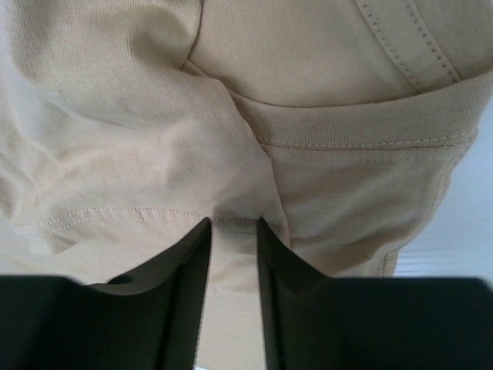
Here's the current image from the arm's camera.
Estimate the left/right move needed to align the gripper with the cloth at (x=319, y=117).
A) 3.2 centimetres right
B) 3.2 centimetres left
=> A
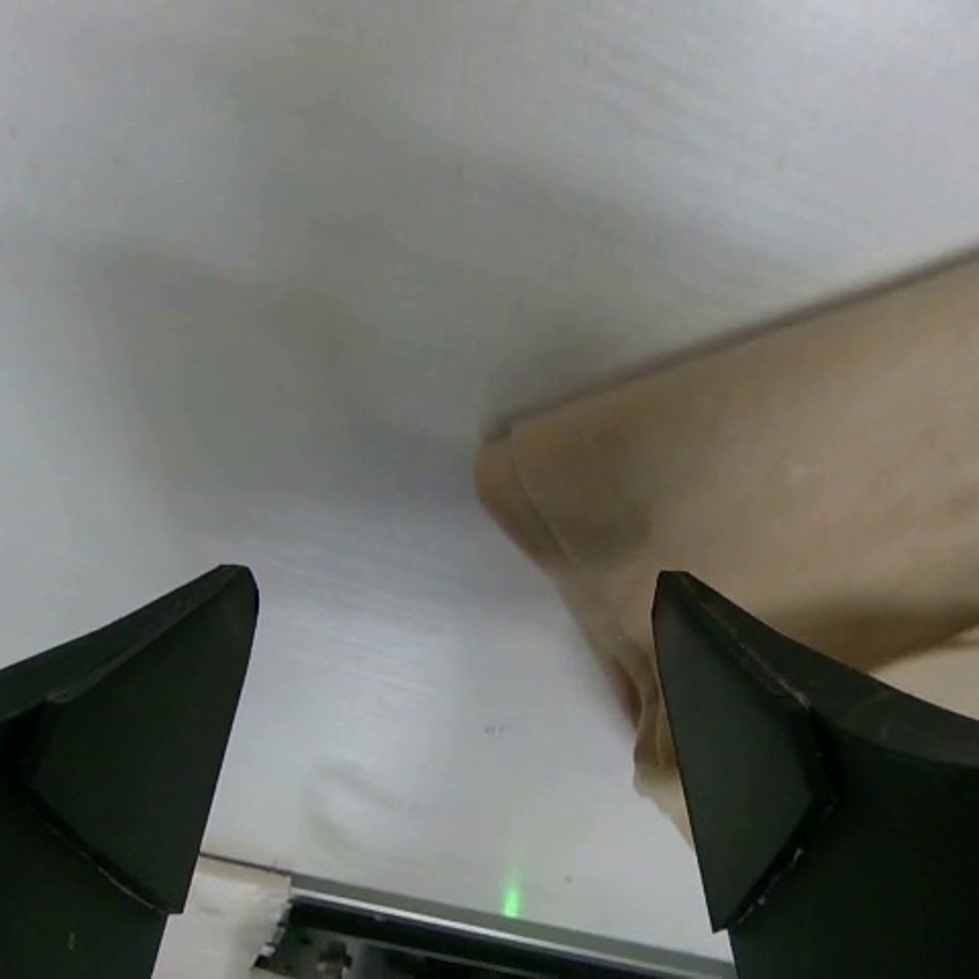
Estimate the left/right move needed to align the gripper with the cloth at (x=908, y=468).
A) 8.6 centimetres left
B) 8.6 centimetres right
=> B
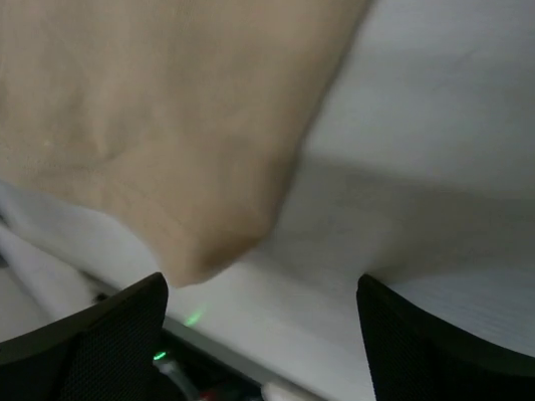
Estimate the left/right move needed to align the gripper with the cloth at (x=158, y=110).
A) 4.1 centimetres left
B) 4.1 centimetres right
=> A
